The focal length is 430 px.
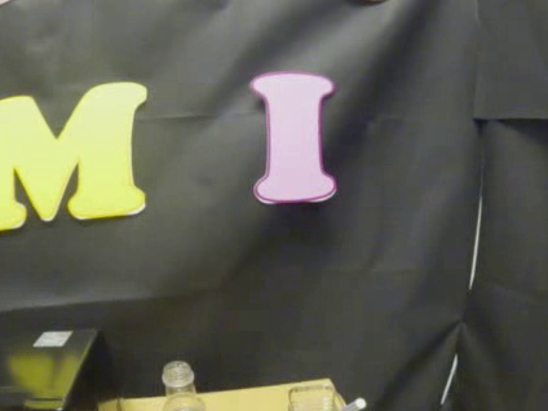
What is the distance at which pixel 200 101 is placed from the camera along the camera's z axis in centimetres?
76.9

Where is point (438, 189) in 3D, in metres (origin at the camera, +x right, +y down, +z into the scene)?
(0.346, -0.052, 0.836)

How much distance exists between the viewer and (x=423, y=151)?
0.843 m

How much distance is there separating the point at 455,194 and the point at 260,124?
1.430 feet

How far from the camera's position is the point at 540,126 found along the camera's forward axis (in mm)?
658

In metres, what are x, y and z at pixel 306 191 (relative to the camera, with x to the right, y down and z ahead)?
(0.062, -0.030, 0.790)

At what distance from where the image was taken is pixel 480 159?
0.833 meters

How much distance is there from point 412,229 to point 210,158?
446 millimetres

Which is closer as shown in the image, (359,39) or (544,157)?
(544,157)

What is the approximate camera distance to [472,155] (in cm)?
83.2

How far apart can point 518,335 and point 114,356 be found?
2.663 ft

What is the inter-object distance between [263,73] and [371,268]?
0.507 m

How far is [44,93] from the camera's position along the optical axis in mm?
711

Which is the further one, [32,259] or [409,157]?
[409,157]

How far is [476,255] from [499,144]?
0.285 meters

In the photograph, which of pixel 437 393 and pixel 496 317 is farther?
pixel 437 393

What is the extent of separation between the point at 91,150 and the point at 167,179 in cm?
16.7

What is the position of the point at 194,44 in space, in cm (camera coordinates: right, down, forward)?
(-16.2, -37.5, 76.7)

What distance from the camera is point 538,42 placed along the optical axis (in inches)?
25.86

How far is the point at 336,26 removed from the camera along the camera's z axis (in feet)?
2.660

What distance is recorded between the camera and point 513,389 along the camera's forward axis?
64.3 centimetres
